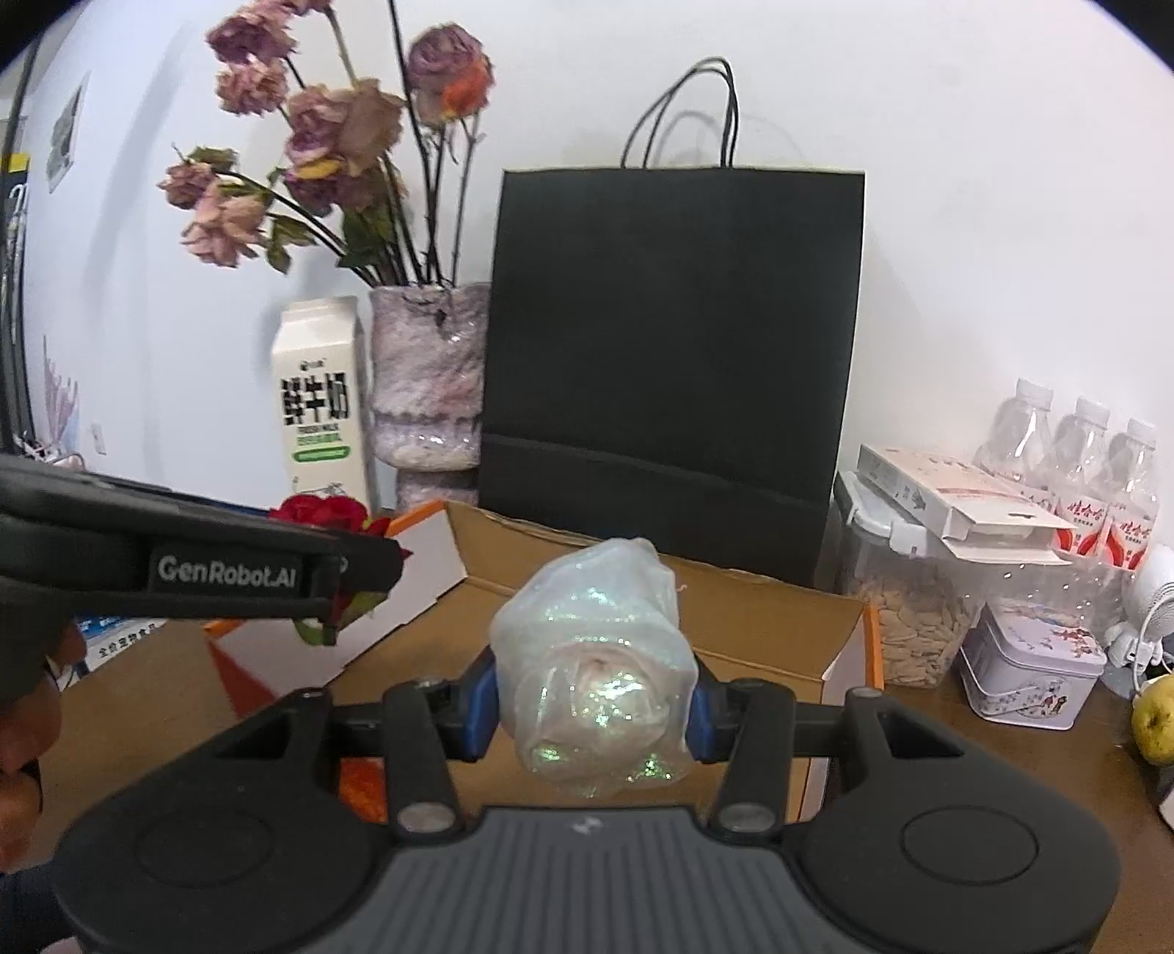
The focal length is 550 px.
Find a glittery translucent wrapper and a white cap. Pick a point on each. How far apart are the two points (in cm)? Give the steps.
Glittery translucent wrapper: pixel (596, 667), depth: about 10.9 cm
White cap: pixel (1037, 395), depth: about 29.4 cm
Gap across the image: about 35.3 cm
Depth gap = 29.4 - 10.9 = 18.5 cm
Distance = sqrt(gap across the image^2 + depth gap^2) = sqrt(35.3^2 + 18.5^2) = 39.9 cm
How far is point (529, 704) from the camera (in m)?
0.11
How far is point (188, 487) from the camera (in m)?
0.82
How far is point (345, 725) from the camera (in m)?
0.09
